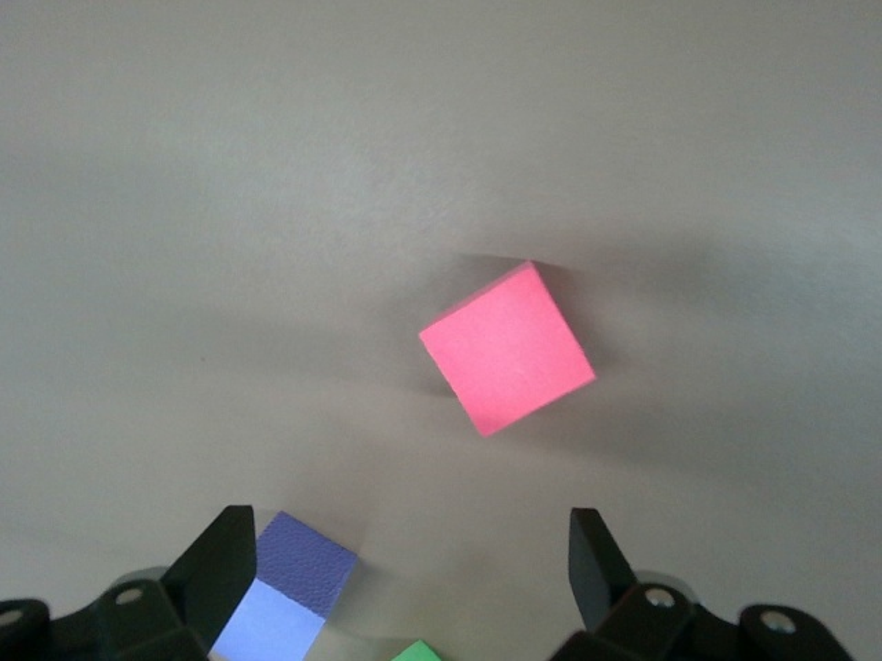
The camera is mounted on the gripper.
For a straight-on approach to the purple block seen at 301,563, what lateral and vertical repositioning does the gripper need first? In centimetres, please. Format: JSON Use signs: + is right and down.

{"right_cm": -7.6, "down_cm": 8.8}

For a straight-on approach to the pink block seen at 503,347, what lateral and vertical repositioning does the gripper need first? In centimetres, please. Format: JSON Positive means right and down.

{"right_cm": 3.7, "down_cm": -4.9}

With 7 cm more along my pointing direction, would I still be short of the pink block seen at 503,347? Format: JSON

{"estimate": true}

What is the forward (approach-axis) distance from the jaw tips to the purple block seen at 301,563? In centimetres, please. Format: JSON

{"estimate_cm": 14.7}

